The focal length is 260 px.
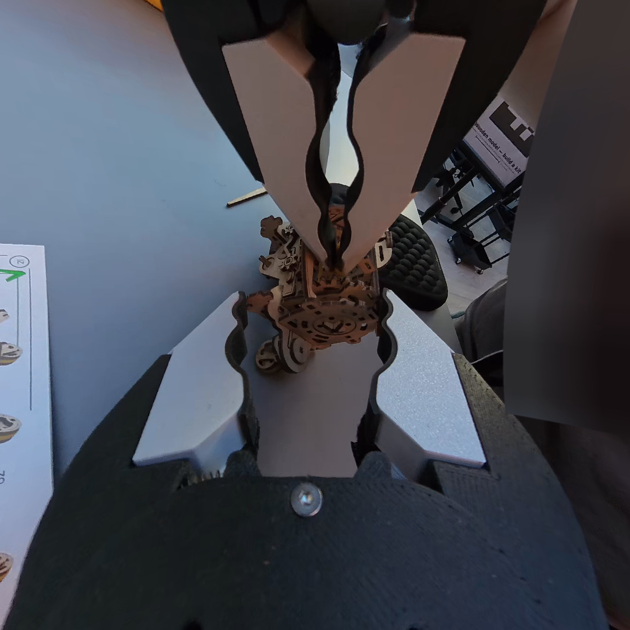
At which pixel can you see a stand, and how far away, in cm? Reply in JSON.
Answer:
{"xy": [501, 143], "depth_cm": 71.5}

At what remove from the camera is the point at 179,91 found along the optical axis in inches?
9.15

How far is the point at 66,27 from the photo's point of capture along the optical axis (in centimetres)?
19.6

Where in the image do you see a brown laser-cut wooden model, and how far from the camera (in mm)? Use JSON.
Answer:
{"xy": [324, 324], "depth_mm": 144}

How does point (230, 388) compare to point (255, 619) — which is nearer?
point (255, 619)

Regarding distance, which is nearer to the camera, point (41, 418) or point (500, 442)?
point (500, 442)

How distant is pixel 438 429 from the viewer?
66 mm

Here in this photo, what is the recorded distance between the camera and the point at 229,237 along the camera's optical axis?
19.8 cm

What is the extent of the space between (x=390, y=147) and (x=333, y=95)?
0.030m

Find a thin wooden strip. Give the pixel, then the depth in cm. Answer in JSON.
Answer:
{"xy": [247, 198], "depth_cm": 22.1}

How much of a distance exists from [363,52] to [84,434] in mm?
176

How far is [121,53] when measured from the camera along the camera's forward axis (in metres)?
0.214

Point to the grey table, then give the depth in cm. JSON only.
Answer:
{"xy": [102, 136], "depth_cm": 17.6}

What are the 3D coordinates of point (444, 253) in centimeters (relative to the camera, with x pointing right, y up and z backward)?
(104.9, 49.6, -214.2)

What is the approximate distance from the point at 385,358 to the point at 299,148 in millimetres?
83

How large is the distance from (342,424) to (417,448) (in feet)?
0.426

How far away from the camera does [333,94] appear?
0.300ft

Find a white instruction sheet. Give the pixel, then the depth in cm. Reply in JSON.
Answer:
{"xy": [20, 341], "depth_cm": 11.4}

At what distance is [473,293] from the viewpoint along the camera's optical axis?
2.106m

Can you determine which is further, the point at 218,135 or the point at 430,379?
the point at 218,135

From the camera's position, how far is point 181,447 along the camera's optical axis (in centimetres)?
6.3

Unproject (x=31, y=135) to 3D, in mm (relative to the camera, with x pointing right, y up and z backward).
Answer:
(-163, 103, -152)
